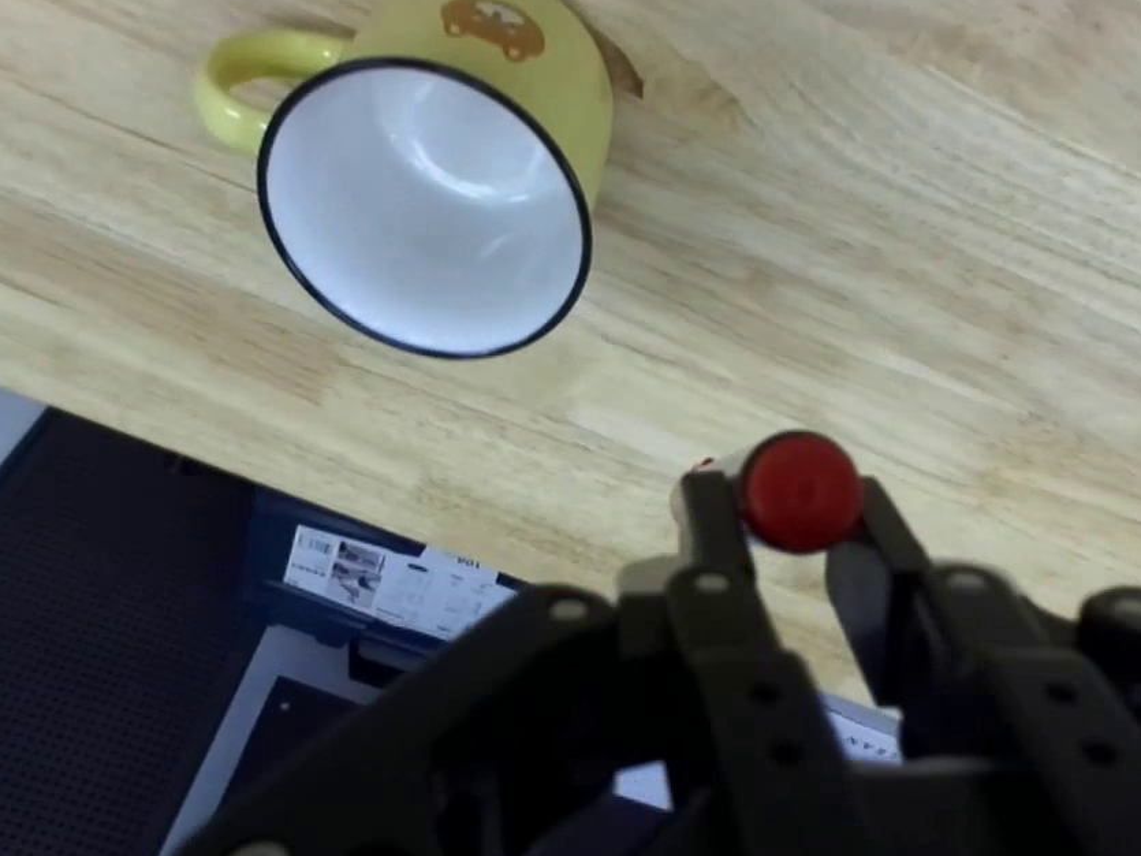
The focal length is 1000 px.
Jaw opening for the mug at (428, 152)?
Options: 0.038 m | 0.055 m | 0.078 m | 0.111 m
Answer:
0.111 m
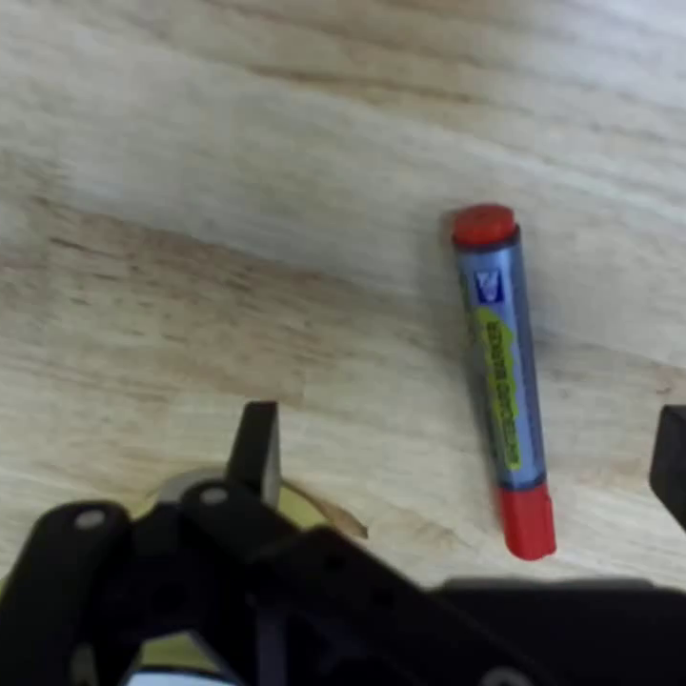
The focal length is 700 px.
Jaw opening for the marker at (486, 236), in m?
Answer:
0.017 m
